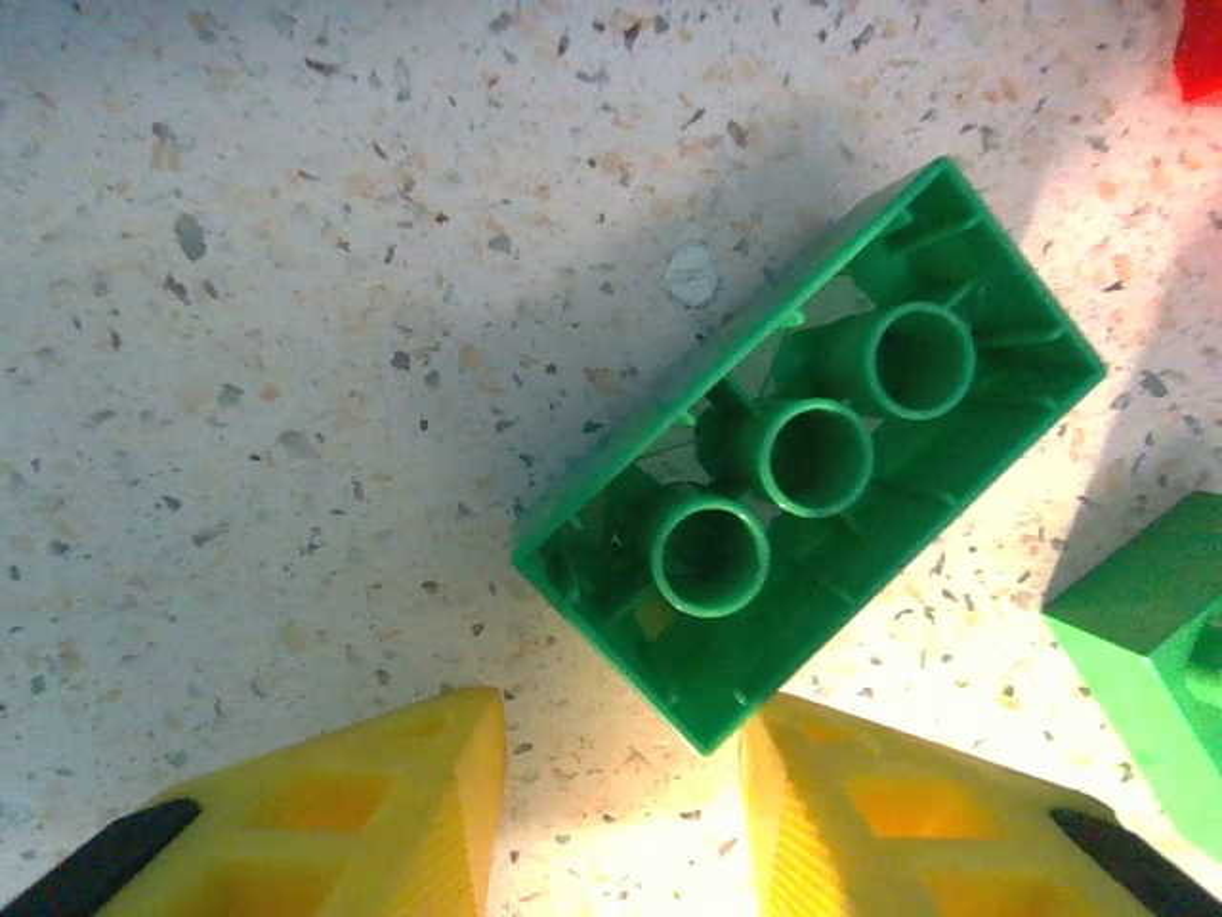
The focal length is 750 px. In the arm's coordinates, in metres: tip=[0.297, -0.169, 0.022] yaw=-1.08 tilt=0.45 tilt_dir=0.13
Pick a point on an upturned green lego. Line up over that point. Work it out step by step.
Upturned green lego: at (812, 449)
Going straight down, the gripper lands at: (608, 698)
Gap right in the image ≈ 0.021 m
Gap up in the image ≈ 0.035 m
Image right, in the arm's axes = (cos(yaw), sin(yaw)) = (cos(-1.08), sin(-1.08)) = (0.471, -0.882)
Image up, in the arm's axes = (-sin(yaw), cos(yaw)) = (0.882, 0.471)
Move = gap right * image right + gap up * image up = 0.021 * (0.471, -0.882) + 0.035 * (0.882, 0.471) = (0.041, -0.002) m
Goal = tip + move = (0.297, -0.169) + (0.041, -0.002) = (0.338, -0.171) m
Length of the move = sqrt(0.041^2 + (-0.002)^2) = 0.041 m
Lined up before moving (within 0.02 m)? 0.041 >= 0.02, so no
